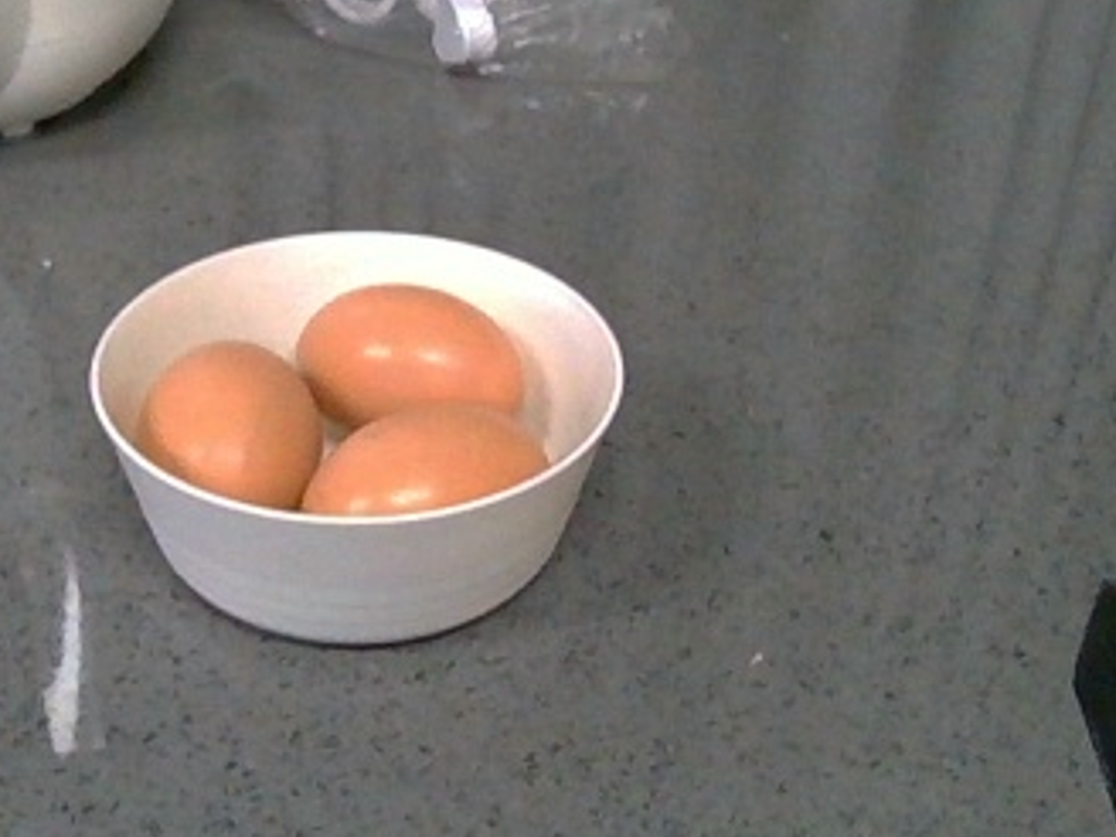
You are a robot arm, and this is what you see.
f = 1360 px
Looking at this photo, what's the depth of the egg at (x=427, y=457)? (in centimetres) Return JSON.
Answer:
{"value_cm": 27.8}
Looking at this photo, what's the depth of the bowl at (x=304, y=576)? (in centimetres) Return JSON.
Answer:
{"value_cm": 26.9}
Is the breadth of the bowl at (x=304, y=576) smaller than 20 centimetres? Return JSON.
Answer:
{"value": true}
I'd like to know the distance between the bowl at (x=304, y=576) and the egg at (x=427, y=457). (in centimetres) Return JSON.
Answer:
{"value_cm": 3.5}
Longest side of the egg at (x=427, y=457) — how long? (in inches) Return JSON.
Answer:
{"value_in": 1.9}
